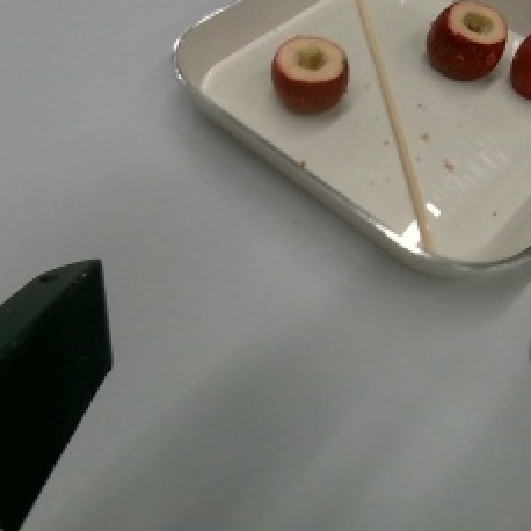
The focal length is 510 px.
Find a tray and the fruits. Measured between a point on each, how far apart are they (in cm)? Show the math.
Tray: pixel (485, 158), depth ~ 18.6 cm
Fruits: pixel (311, 75), depth ~ 18.1 cm
Gap across the image ~ 7.1 cm
Depth gap = 18.6 - 18.1 = 0.5 cm
Total distance = sqrt(gap across the image**2 + depth gap**2) = sqrt(7.1**2 + 0.5**2) = 7.1 cm
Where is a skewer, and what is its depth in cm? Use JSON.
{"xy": [393, 117], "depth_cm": 19.5}
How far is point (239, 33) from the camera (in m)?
0.21
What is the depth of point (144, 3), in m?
0.24
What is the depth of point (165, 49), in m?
0.22
